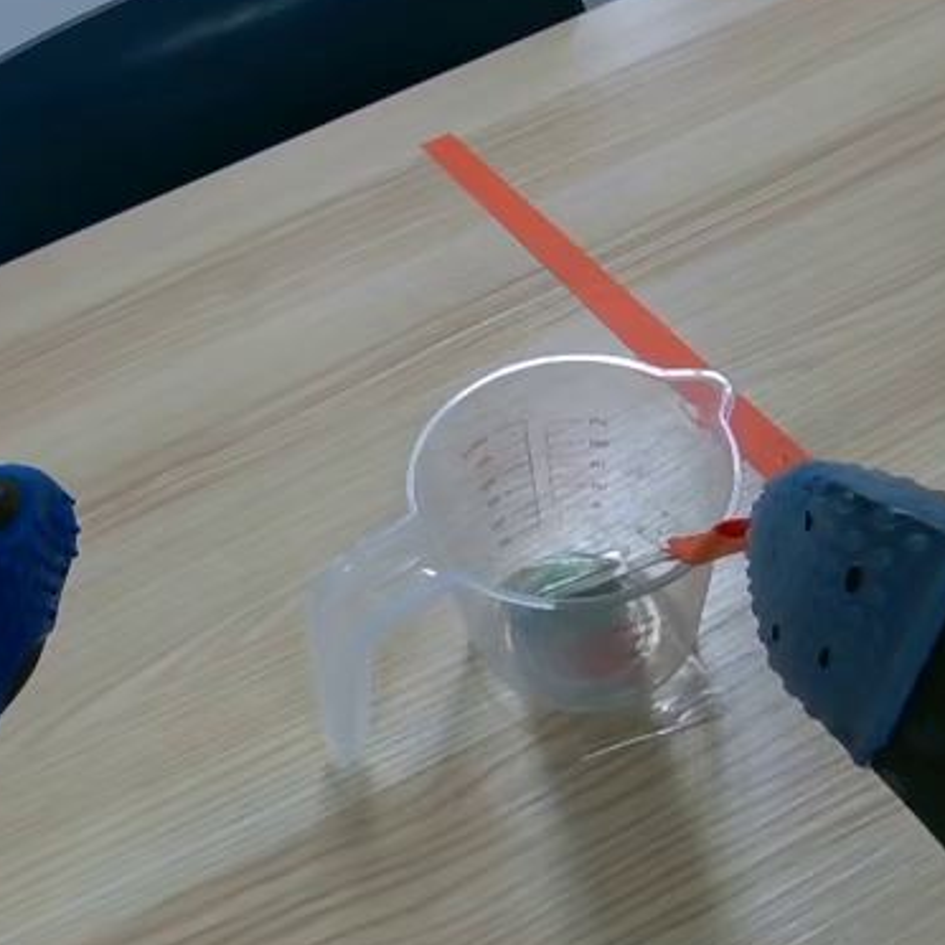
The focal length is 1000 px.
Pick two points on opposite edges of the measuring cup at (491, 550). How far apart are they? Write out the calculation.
Physical size ≈ 12.2 cm
Edges: (311, 587), (734, 501)
Apparent size = √((734 − 311)² + (587 − 501)²) = 432 px
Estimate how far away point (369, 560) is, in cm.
28.6
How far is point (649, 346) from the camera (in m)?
0.43
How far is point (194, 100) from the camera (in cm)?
61.9
